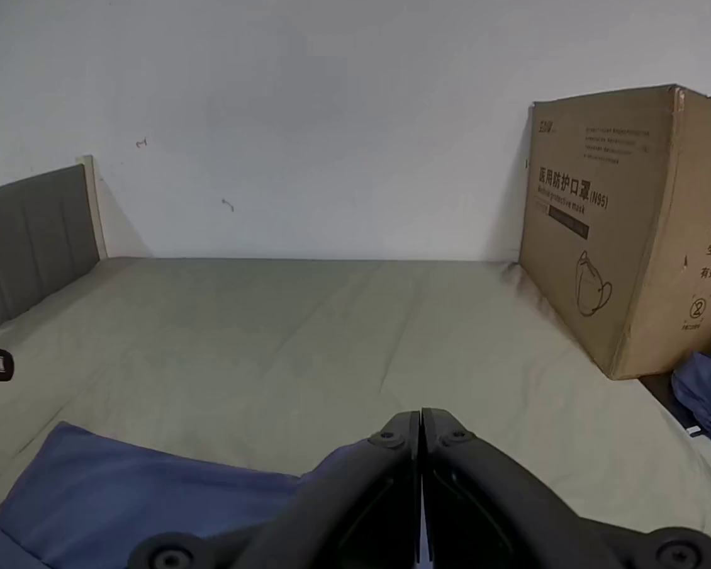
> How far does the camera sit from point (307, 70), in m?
Roughly 0.908 m.
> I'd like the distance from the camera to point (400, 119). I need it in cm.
Its depth is about 93.6 cm.
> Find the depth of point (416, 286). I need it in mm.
Its depth is about 899 mm.
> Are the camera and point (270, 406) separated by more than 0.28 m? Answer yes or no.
yes
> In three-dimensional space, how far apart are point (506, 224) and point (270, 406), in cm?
Looks like 86.0 cm.
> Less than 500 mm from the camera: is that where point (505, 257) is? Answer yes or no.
no
